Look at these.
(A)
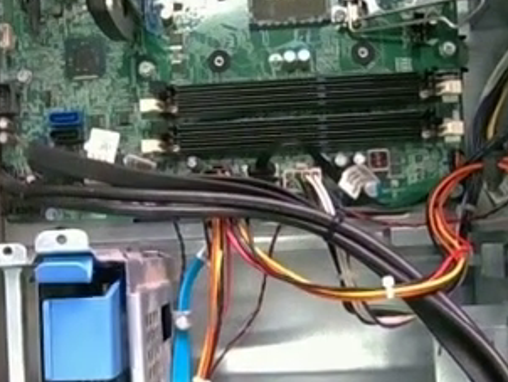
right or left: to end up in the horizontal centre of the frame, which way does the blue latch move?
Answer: right
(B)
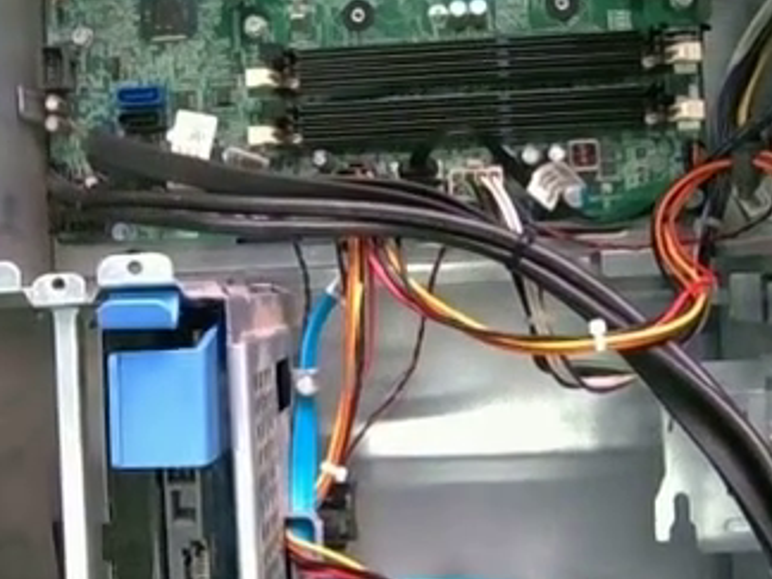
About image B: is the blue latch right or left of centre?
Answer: left
